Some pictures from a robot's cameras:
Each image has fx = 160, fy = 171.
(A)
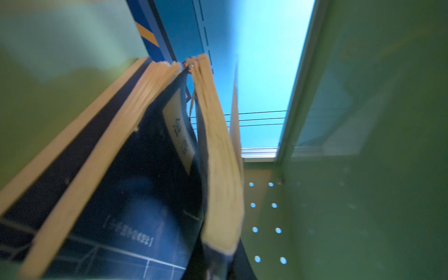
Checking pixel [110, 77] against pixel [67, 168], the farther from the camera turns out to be pixel [110, 77].
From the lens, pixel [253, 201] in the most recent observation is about 230 mm away.
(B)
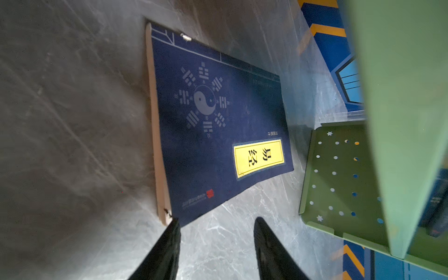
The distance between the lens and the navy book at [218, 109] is 152 mm.
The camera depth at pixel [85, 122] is 91 mm.
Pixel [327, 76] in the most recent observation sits 448 mm from the camera.
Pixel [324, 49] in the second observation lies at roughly 412 mm from the camera.
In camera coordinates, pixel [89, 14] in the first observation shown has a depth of 90 mm.
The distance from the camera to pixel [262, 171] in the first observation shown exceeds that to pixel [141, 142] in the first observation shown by 170 mm.
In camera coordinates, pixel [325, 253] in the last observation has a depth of 408 mm.
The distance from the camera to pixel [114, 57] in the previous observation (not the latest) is 107 mm.
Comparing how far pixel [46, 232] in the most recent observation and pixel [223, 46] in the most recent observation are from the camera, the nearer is pixel [46, 232] in the most recent observation.
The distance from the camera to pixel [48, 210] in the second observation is 81 mm.
